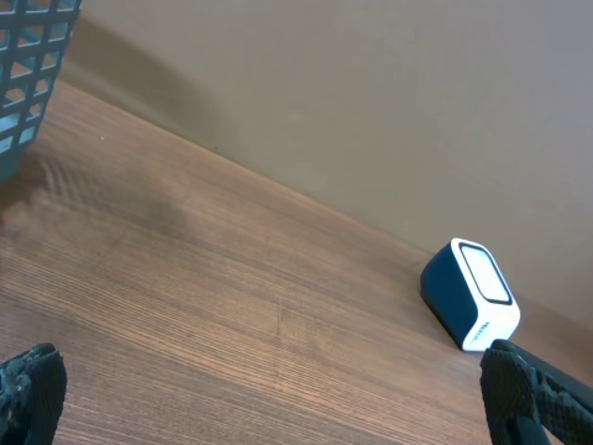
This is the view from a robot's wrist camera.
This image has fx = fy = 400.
So which is further, the spot at x=218, y=134 or the scanner at x=471, y=294? Answer in a sentence. Answer: The spot at x=218, y=134 is more distant.
Distance of the spot at x=145, y=205 from the lens? Answer in a sentence. Answer: The spot at x=145, y=205 sits about 41.1 centimetres away.
Going by depth from the camera, is the spot at x=80, y=200 the nearer one relative to the spot at x=162, y=76? Answer: yes
What's the depth of the spot at x=266, y=207 in this frame? Tell me briefly. Answer: Roughly 54.2 centimetres from the viewpoint.
Estimate the distance that separates the spot at x=218, y=134 and the scanner at x=471, y=294. Tell me briefly. Answer: Best guess: 40.8 centimetres.
Length of the straight line joining the spot at x=80, y=200 and the spot at x=162, y=76? Tell me briefly. Answer: Somewhere around 26.8 centimetres.
Depth of the spot at x=566, y=169 from the viewer? Tell me briefly. Answer: 62.6 centimetres from the camera.
